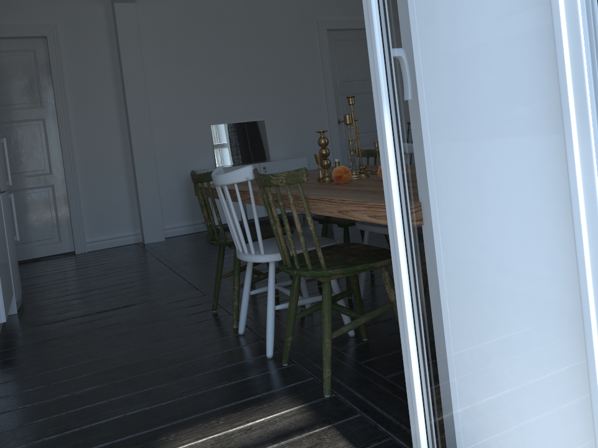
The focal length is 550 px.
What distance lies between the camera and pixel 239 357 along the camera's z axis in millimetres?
2499

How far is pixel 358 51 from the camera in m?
7.27

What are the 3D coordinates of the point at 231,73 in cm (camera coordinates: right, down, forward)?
(-82, -183, 649)

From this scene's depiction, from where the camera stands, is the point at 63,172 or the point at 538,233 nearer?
the point at 63,172

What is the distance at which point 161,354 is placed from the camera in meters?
2.64

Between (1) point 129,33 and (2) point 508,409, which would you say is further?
(2) point 508,409

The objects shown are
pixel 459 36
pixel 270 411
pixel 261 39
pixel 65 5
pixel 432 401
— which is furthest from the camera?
pixel 459 36

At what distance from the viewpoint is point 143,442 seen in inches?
73.7

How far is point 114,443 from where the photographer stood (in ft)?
6.17

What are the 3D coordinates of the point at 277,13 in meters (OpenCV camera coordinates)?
(-0.27, -2.66, 6.67)

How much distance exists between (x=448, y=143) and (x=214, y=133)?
33.9ft

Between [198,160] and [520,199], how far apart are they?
1167cm

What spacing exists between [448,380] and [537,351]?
2.68 m

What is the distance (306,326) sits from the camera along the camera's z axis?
2.80 metres

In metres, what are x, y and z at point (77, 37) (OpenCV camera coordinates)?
(-2.41, -2.02, 5.72)

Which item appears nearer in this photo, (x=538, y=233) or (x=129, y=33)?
(x=129, y=33)

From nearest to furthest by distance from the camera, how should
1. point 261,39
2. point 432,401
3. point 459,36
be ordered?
point 261,39 < point 432,401 < point 459,36

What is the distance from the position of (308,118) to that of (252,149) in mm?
899

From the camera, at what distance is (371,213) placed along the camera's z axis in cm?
160

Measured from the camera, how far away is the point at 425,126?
49.6ft

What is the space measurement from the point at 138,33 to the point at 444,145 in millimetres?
11143

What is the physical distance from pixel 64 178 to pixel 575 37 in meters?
5.88

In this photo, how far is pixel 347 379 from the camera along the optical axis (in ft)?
7.02
